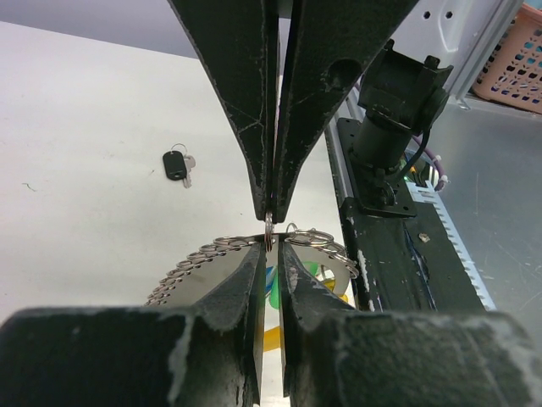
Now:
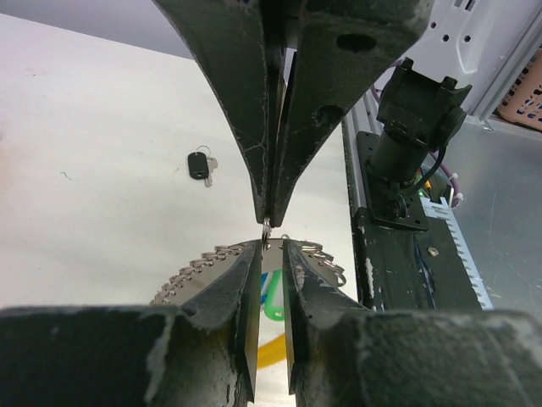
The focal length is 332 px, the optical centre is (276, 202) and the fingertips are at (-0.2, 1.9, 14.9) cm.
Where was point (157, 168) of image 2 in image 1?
[131, 171]
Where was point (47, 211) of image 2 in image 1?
[10, 227]
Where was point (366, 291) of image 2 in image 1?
[360, 284]
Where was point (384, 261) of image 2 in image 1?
[376, 252]
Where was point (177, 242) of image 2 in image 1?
[159, 250]
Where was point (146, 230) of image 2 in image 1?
[123, 239]
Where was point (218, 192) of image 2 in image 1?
[198, 193]
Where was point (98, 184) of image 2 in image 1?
[66, 193]
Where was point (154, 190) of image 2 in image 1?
[129, 195]
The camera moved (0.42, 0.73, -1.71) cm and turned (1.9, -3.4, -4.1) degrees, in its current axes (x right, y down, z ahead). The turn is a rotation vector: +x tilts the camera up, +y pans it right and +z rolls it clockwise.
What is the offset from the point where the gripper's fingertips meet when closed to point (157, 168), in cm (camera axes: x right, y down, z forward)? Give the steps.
In image 1: (131, 171)
Lens distortion: small
With the camera's turn undone = (131, 171) rotated by (-1.9, 3.4, 4.1) degrees = (156, 173)
Parallax in y = 173 - 168 = 5 px, too small to triangulate
Depth by eye ≈ 37.4 cm
Right of the camera = (x - centre x) · depth / focal length = (157 - 276) · 37.4 / 332 = -13.4 cm
Down from the camera = (y - centre y) · depth / focal length = (168 - 202) · 37.4 / 332 = -3.8 cm
Offset = (right, down, depth) - fingertips = (-13.4, -3.8, 37.4) - (-0.2, 1.9, 14.9) = (-13.2, -5.7, 22.5) cm
Between the fingers? no
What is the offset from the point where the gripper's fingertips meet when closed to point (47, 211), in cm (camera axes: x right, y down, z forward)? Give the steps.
In image 1: (10, 227)
Lens distortion: small
With the camera's turn undone = (10, 227) rotated by (-1.9, 3.4, 4.1) degrees = (39, 219)
Parallax in x = 39 - 47 = -8 px, too small to triangulate
Depth by eye ≈ 30.1 cm
Right of the camera ≈ -21.0 cm
Down from the camera ≈ 0.8 cm
Offset = (right, down, depth) - fingertips = (-21.0, 0.8, 30.1) - (-0.2, 1.9, 14.9) = (-20.8, -1.1, 15.2) cm
Between the fingers? no
